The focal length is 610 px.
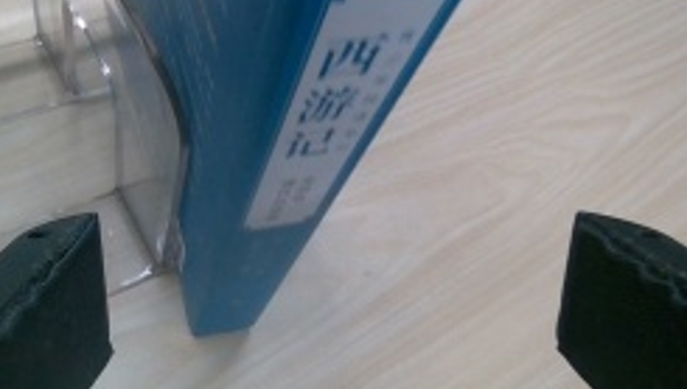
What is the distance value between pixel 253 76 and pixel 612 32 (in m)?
0.418

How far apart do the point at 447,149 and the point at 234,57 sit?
0.255m

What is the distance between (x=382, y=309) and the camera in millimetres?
298

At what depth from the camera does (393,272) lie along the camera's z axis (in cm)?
30.9

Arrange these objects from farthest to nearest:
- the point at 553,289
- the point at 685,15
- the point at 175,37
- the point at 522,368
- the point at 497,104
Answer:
the point at 685,15 → the point at 497,104 → the point at 553,289 → the point at 522,368 → the point at 175,37

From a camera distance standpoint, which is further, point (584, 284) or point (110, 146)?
point (110, 146)

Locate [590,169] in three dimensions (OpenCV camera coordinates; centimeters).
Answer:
(14.8, -1.5, 38.8)

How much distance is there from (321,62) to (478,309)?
0.794 feet

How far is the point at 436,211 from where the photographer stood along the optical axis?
33.5 centimetres

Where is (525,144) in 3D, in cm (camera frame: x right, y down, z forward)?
(10.8, -3.0, 38.0)

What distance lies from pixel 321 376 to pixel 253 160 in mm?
172

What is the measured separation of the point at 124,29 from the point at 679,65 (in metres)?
0.421

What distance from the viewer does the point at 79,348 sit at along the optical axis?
8.4 centimetres

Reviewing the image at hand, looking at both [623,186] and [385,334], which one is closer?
[385,334]

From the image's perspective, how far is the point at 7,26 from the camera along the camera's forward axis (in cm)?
29.8

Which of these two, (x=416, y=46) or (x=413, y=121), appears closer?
(x=416, y=46)

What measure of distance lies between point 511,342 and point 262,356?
0.129m

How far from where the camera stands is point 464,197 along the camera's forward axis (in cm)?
34.6

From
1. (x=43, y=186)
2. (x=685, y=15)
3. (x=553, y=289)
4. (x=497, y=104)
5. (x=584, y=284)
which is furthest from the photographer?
(x=685, y=15)

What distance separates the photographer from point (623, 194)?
0.388m

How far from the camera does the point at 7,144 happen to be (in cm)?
27.0

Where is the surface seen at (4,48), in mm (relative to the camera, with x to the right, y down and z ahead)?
(-172, -74, 292)

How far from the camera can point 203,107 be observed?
0.147 metres
